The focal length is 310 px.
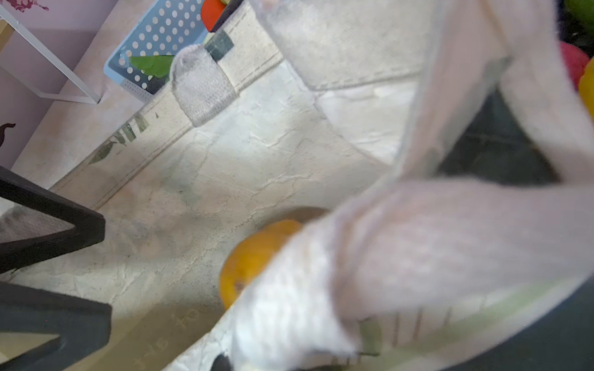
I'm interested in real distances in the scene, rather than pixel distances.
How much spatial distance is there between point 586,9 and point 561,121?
9.52 inches

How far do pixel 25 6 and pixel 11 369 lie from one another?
724 millimetres

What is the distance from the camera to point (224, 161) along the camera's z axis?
20.8cm

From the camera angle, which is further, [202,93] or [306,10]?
[202,93]

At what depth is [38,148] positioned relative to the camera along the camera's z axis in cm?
49.1

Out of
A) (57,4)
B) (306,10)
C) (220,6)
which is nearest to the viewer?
(306,10)

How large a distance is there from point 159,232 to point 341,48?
0.560 feet

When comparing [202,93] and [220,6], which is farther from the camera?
[220,6]

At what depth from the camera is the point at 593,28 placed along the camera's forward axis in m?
0.265

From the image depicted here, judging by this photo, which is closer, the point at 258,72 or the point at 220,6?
the point at 258,72

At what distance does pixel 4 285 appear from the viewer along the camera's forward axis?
0.080 meters

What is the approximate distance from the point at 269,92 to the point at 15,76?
0.651m

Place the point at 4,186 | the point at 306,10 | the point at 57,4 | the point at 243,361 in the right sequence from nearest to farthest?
1. the point at 243,361
2. the point at 306,10
3. the point at 4,186
4. the point at 57,4

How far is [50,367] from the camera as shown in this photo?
0.297ft

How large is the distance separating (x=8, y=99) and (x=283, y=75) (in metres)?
0.673

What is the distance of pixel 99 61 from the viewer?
0.545 meters

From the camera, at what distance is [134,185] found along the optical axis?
199mm

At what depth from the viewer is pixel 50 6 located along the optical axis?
55.4 cm

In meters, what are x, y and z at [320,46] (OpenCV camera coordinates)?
(0.007, -0.046, 0.113)

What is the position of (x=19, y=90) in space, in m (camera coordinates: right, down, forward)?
(-0.555, -0.180, 0.527)

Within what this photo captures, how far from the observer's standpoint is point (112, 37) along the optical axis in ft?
1.861

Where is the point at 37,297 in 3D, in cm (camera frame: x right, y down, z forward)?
(-8.4, 3.4, 8.5)

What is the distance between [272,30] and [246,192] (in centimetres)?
12.2
